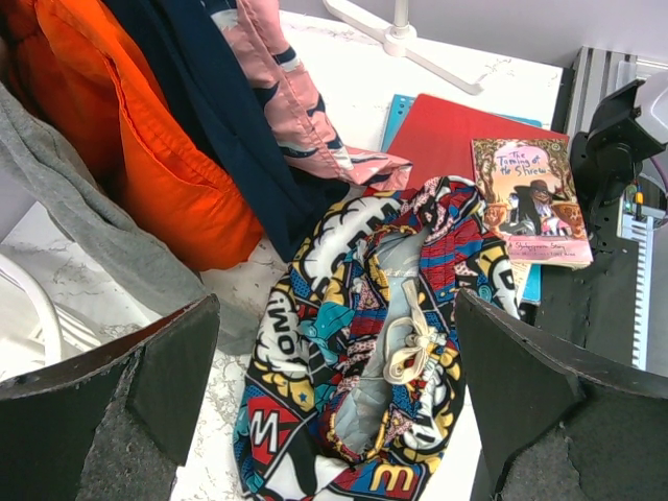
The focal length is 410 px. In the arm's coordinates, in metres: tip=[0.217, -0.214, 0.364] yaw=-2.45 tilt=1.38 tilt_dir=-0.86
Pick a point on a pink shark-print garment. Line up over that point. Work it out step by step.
Pink shark-print garment: pixel (311, 146)
Going straight down, the gripper lands at: (366, 416)
Gap right in the image ≈ -0.040 m
Gap up in the image ≈ 0.226 m
Image right, in the arm's axes = (cos(yaw), sin(yaw)) = (cos(-2.45), sin(-2.45)) = (-0.770, -0.638)
Image up, in the arm's axes = (-sin(yaw), cos(yaw)) = (0.638, -0.770)
Move = gap right × image right + gap up × image up = -0.040 × (-0.770, -0.638) + 0.226 × (0.638, -0.770) = (0.175, -0.149) m
Target = tip + move = (0.217, -0.214) + (0.175, -0.149) = (0.392, -0.363) m
Length of the move = √(0.175² + (-0.149)²) = 0.230 m
Lined up to begin with (within 0.02 m)? 0.230 ≥ 0.02, so no
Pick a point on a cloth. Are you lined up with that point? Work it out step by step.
Cloth: pixel (326, 430)
Going straight down, the gripper lands at: (366, 416)
Gap right in the image ≈ -0.038 m
Gap up in the image ≈ -0.018 m
Image right, in the arm's axes = (cos(yaw), sin(yaw)) = (cos(-2.45), sin(-2.45)) = (-0.770, -0.638)
Image up, in the arm's axes = (-sin(yaw), cos(yaw)) = (0.638, -0.770)
Move = gap right × image right + gap up × image up = -0.038 × (-0.770, -0.638) + (-0.018) × (0.638, -0.770) = (0.018, 0.038) m
Target = tip + move = (0.217, -0.214) + (0.018, 0.038) = (0.235, -0.176) m
Length of the move = √(0.018² + 0.038²) = 0.042 m
Lined up (within 0.02 m)? 0.042 ≥ 0.02, so no
